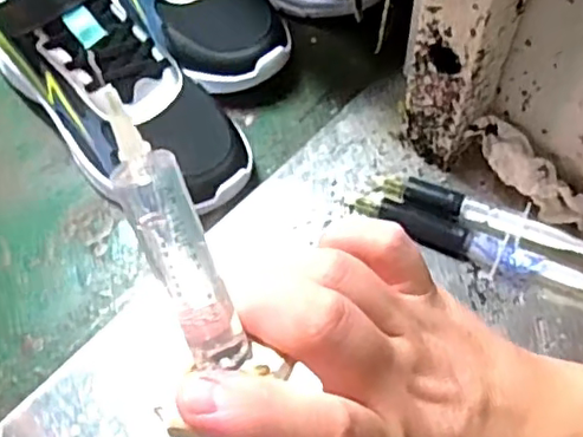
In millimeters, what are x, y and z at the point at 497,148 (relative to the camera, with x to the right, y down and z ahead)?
(132, -45, 456)

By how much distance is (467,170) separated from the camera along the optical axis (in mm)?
479

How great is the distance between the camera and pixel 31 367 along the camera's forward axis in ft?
1.505

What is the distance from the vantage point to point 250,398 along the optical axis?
7.22 inches

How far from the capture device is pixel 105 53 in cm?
46.6

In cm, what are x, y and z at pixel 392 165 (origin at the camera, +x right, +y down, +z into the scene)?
(6.8, -3.6, 48.2)

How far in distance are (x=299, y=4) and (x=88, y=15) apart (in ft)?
0.580

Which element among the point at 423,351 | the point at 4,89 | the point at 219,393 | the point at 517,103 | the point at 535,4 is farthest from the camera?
the point at 4,89

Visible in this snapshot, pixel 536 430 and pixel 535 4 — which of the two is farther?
pixel 535 4

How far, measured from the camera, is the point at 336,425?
0.618ft

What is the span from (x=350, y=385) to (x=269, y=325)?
3.1cm

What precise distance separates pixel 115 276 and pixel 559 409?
1.073ft

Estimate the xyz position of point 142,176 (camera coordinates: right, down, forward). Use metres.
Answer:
(-0.099, -0.028, 0.477)

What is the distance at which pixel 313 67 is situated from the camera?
0.561 m

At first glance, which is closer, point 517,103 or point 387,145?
point 517,103

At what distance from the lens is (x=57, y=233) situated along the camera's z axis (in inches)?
19.84

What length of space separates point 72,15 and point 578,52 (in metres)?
0.305

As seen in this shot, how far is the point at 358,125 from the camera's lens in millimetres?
499

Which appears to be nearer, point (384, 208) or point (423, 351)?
point (423, 351)

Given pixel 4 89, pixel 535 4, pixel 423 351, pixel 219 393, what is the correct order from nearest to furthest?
1. pixel 219 393
2. pixel 423 351
3. pixel 535 4
4. pixel 4 89

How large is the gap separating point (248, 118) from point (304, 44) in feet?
0.269

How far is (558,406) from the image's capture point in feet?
0.803

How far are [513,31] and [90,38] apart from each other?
26.1cm
